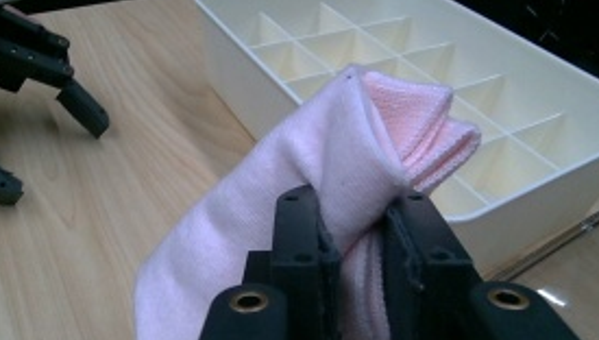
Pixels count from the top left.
**Question:** Find the distance between the surface at (29, 151) and the camera. Use mm. Use a full sentence.
**Answer:** Relative to the camera, the surface at (29, 151) sits at a depth of 340 millimeters.

**Question:** I'd like to know the distance between the surface at (580, 262) and the folded fabric at (327, 192). Use mm. Use a full sentence.
**Answer:** In the real scene, the surface at (580, 262) and the folded fabric at (327, 192) are separated by 261 millimeters, point to point.

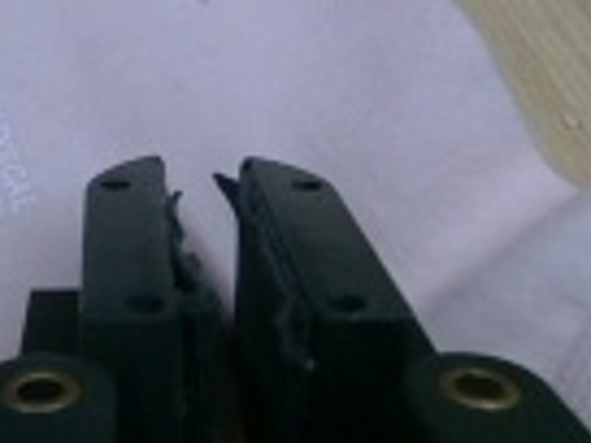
**Question:** Find the distance between the surface at (19, 115) and the camera. Use mm. Use a full sentence.
**Answer:** Relative to the camera, the surface at (19, 115) sits at a depth of 109 millimeters.

**Question:** I'd like to know the distance between the surface at (584, 388) and the surface at (223, 271). Use mm. Use a full sentence.
**Answer:** In the real scene, the surface at (584, 388) and the surface at (223, 271) are separated by 38 millimeters, point to point.

